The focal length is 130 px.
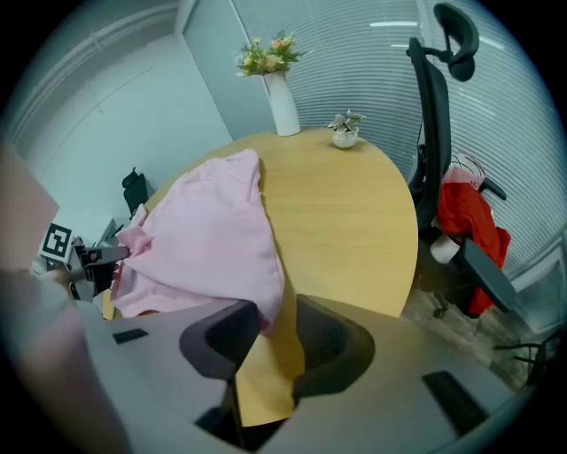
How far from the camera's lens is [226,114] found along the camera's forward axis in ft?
4.501

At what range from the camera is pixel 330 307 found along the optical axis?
7.8 cm

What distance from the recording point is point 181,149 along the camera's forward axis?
4.778ft

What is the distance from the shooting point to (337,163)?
24.2 centimetres

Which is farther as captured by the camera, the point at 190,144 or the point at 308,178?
the point at 190,144

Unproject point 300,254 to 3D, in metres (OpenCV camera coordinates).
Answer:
(0.023, 0.028, 0.144)

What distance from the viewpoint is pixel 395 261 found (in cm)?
10.9

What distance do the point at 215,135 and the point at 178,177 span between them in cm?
159.9

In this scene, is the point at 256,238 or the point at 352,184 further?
the point at 352,184

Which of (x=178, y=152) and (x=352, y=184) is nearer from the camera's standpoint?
(x=352, y=184)

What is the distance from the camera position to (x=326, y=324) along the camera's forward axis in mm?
65

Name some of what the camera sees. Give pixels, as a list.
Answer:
- flower vase (282, 97)

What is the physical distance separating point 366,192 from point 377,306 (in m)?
0.153

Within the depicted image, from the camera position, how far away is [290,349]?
0.090 metres

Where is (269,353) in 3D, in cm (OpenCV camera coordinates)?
(-0.9, 10.7, 9.1)

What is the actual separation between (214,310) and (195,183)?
32.5cm

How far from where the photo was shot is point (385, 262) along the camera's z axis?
111mm

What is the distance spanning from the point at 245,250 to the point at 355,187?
184 mm
